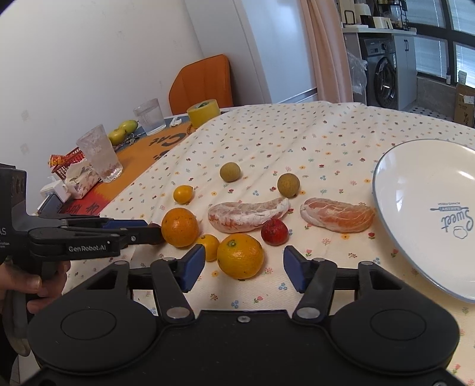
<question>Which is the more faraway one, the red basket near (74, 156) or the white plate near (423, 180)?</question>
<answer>red basket</answer>
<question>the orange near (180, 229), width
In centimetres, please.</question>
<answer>4.0</answer>
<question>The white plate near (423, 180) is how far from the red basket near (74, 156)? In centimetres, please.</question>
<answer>79.0</answer>
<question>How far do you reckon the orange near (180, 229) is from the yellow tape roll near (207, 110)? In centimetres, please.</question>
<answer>37.3</answer>
